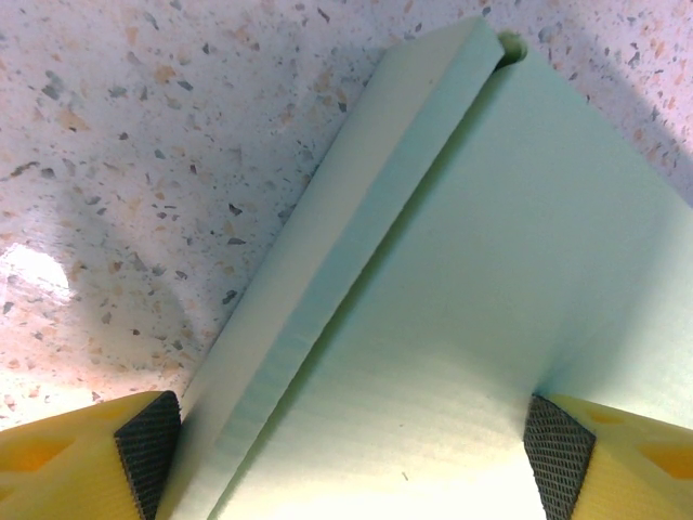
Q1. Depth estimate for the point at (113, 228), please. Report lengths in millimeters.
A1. around 89mm

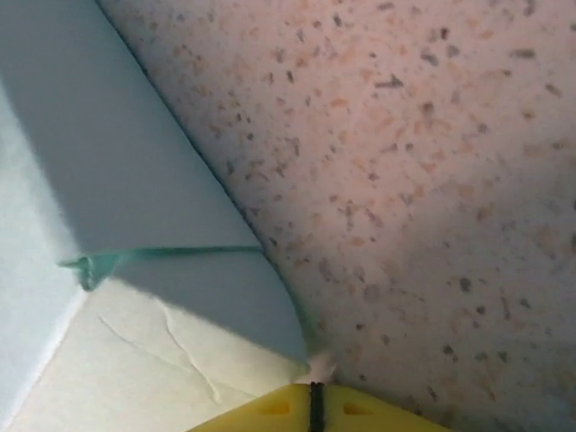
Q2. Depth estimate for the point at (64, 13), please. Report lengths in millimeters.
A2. around 121mm

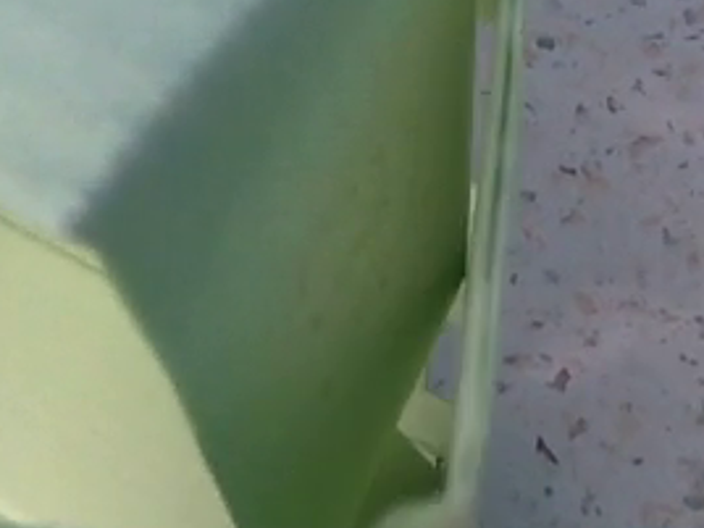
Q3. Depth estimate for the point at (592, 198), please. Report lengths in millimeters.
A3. around 150mm

